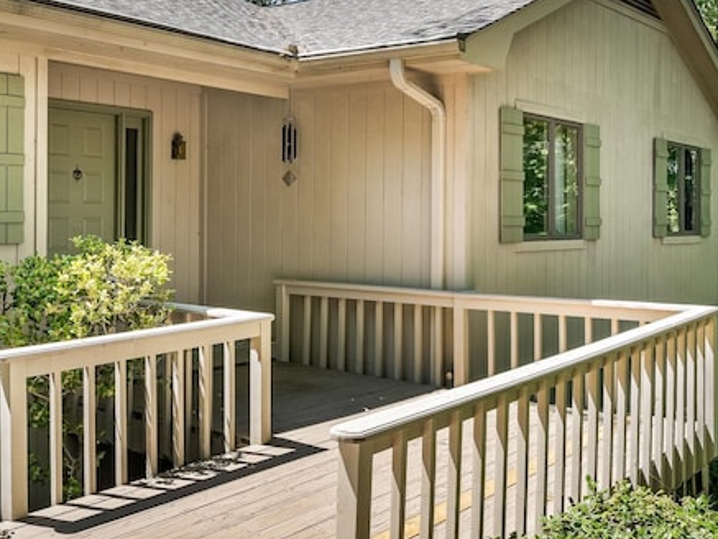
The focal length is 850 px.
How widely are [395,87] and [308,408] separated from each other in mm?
2712

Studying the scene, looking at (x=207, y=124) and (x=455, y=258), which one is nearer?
(x=455, y=258)

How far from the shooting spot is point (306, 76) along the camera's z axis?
7070 mm

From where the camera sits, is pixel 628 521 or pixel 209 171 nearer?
pixel 628 521

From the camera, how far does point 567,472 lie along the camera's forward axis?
15.8ft

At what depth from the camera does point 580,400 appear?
4.00m

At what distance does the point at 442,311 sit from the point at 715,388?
2.02 m

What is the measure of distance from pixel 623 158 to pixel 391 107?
3.37m

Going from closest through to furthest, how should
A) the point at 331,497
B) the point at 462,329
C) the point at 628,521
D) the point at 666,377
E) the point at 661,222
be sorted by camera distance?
the point at 628,521 → the point at 331,497 → the point at 666,377 → the point at 462,329 → the point at 661,222

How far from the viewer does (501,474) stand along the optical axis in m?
3.37

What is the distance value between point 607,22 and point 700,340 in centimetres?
437

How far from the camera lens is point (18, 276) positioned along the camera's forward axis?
507 centimetres

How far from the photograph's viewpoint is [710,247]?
38.7ft

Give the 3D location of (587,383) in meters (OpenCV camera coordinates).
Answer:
(1.04, 0.52, 4.02)

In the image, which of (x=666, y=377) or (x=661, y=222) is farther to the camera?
(x=661, y=222)

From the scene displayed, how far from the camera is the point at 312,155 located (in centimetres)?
758

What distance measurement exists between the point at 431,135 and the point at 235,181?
210 centimetres

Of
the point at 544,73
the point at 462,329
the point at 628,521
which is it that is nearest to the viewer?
the point at 628,521

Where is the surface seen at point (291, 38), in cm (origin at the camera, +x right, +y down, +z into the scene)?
(-62, -211, 771)

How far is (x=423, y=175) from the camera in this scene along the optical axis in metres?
6.92

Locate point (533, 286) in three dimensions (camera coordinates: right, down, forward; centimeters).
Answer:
(155, 15, 776)

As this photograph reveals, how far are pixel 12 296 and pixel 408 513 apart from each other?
2914mm

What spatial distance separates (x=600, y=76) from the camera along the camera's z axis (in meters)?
8.76
